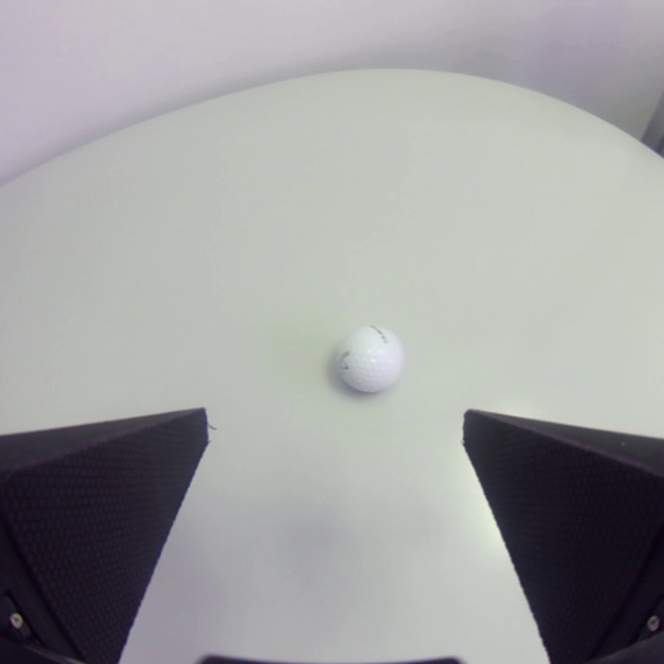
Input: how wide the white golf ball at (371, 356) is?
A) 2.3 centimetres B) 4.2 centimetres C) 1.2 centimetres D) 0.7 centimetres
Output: B
